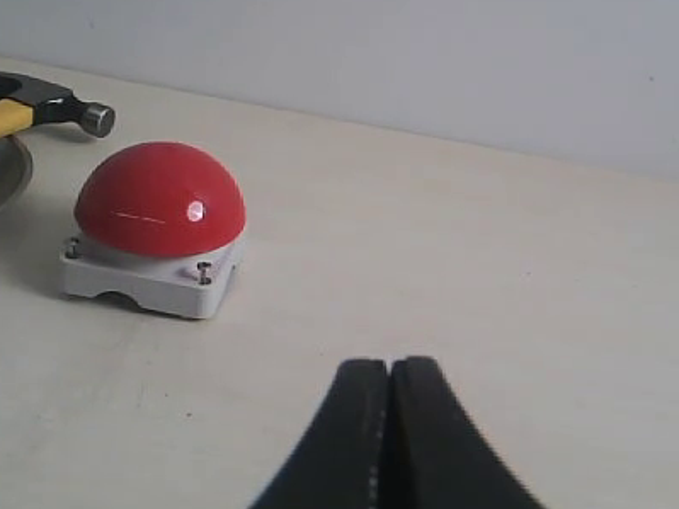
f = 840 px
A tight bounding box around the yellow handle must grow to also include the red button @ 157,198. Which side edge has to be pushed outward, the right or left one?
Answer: right
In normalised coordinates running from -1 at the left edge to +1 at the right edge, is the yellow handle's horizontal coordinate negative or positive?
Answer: negative
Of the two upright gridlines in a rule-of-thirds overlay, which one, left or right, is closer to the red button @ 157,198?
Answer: left
